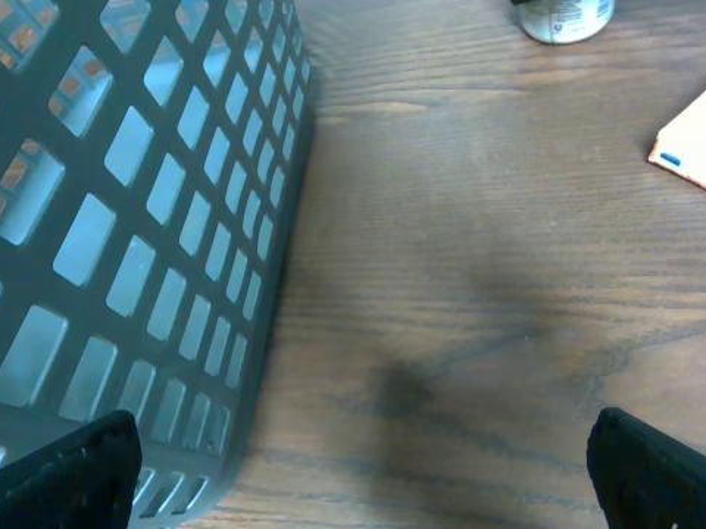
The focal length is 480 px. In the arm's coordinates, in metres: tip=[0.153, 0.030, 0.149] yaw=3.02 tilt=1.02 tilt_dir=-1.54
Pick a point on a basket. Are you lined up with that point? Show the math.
Basket: at (100, 127)
Going straight down, the gripper lands at: (440, 502)
Offset right in the picture: about -0.072 m
Offset up in the picture: about 0.085 m
Picture right, in the arm's axes = (cos(yaw), sin(yaw)) = (cos(3.02), sin(3.02)) = (-0.993, 0.121)
Picture up, in the arm's axes = (-sin(yaw), cos(yaw)) = (-0.121, -0.993)
Move = offset right * picture right + offset up * picture up = -0.072 * (-0.993, 0.121) + 0.085 * (-0.121, -0.993) = (0.061, -0.093) m
Goal = tip + move = (0.153, 0.030) + (0.061, -0.093) = (0.214, -0.063) m
Length of the move = sqrt(0.061^2 + (-0.093)^2) = 0.111 m
Lined up (within 0.02 m)? 0.111 >= 0.02, so no
